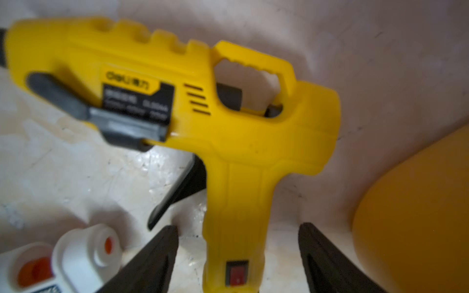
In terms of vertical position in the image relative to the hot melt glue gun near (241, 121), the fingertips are further down.
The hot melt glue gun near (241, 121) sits 0.068 meters from the gripper's fingertips.
